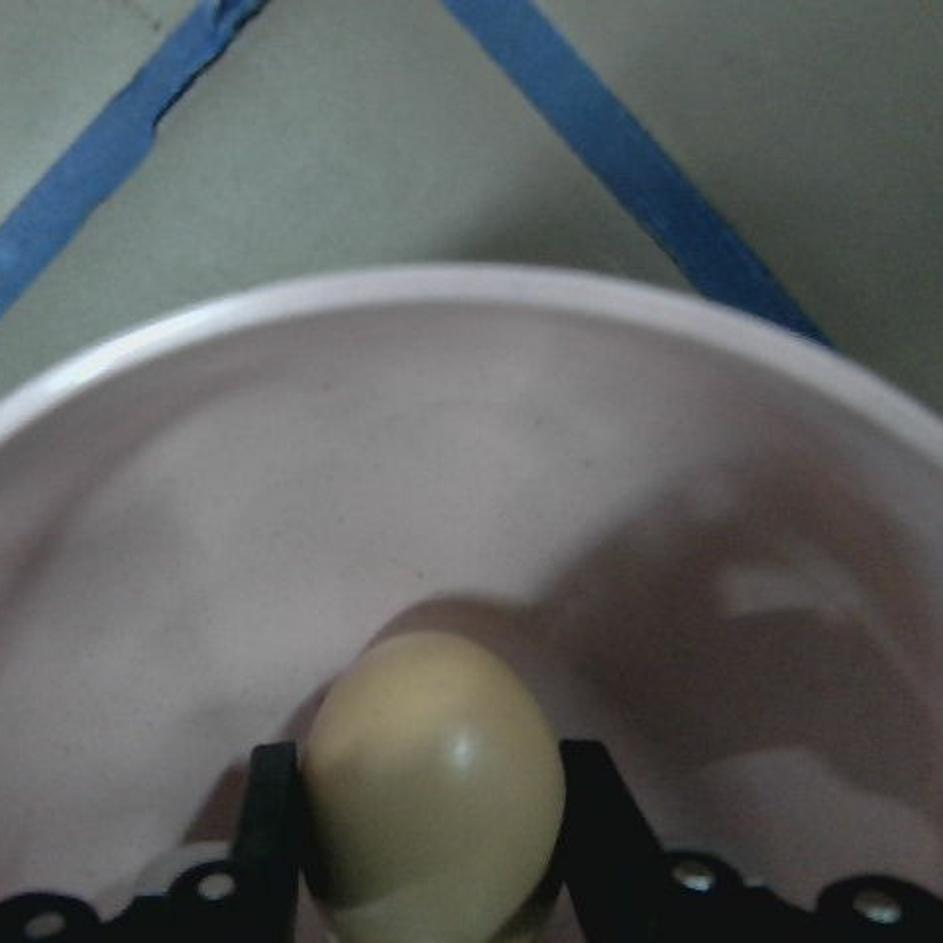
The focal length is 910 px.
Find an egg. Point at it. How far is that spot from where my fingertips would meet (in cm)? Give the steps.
Where the fingertips would meet: at (425, 801), depth ~ 16.0 cm
Egg: at (431, 757), depth ~ 13.1 cm
Ahead = object depth - fingertip depth = 13.1 - 16.0 = -2.9 cm
Right of the fingertips ~ -0.1 cm
Down from the fingertips ~ -1.7 cm
Distance = sqrt(ahead**2 + right**2 + down**2) = sqrt((-2.9)**2 + (-0.1)**2 + (-1.7)**2) = 3.4 cm
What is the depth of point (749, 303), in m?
0.15
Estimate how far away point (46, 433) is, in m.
0.09
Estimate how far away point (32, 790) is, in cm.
14.0
